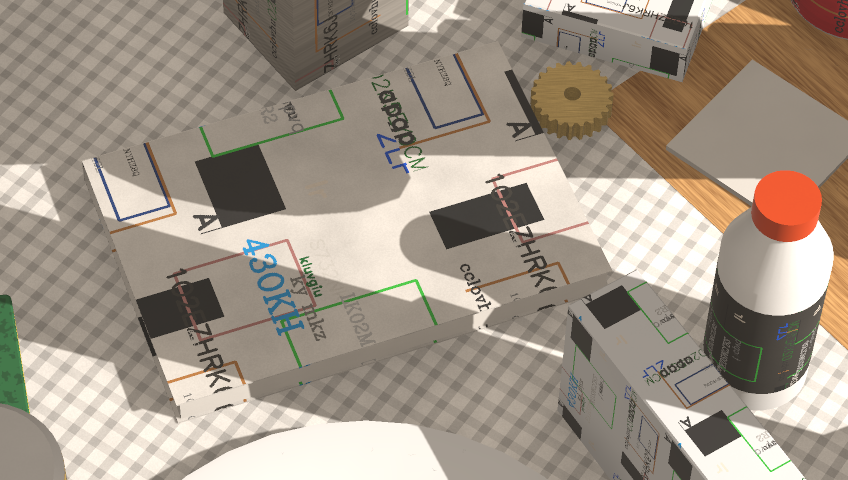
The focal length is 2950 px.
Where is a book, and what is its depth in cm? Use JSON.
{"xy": [342, 229], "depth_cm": 144.1}
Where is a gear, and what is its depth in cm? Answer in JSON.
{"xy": [571, 100], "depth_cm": 150.9}
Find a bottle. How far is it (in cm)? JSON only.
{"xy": [770, 291], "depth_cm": 132.5}
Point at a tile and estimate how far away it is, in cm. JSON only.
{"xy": [762, 134], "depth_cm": 149.5}
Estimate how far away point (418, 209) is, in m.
1.449
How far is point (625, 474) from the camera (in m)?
1.361
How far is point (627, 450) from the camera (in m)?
1.345
